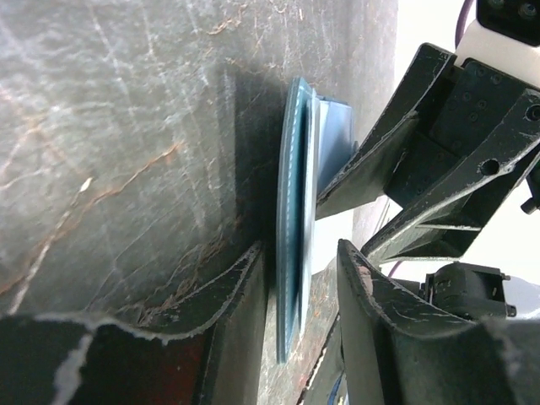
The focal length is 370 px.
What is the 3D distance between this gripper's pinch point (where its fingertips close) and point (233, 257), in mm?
29

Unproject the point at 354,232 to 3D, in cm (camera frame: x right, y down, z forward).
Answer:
(8.4, 3.0, 35.5)

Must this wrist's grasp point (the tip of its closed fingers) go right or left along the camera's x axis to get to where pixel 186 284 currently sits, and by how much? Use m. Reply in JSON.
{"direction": "left", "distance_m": 0.038}

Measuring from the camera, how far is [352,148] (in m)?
0.24

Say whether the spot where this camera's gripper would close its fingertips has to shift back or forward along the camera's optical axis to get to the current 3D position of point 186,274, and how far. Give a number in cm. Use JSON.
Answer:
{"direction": "back", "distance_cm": 3.8}

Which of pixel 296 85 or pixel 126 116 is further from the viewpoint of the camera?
pixel 296 85

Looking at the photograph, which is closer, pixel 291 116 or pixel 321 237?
pixel 291 116

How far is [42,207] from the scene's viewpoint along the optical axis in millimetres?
70

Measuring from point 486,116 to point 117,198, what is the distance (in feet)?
0.63

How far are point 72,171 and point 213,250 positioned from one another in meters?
0.06

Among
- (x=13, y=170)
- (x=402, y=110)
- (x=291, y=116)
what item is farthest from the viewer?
(x=402, y=110)

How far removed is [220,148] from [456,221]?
14.4cm

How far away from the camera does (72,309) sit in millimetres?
78

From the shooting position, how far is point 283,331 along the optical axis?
0.13 meters

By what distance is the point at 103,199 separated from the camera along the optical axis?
0.269 feet

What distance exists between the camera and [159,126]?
9.5 centimetres

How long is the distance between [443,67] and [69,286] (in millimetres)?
202

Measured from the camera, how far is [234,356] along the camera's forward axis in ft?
0.25

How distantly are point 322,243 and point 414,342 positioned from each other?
0.18m

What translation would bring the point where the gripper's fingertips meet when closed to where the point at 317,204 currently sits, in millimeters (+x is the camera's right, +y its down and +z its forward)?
(12, -18, 44)

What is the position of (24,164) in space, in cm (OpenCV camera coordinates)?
(-4.2, -0.7, 6.6)

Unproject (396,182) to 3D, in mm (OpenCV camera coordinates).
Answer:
(83, -13, 234)

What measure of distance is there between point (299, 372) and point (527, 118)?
0.628 feet

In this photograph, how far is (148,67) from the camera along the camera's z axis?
0.09 meters

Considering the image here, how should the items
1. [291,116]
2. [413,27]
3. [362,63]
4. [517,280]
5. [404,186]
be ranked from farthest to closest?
[413,27] → [517,280] → [362,63] → [404,186] → [291,116]

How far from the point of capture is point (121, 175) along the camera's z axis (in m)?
0.09

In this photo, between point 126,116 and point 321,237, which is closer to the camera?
point 126,116
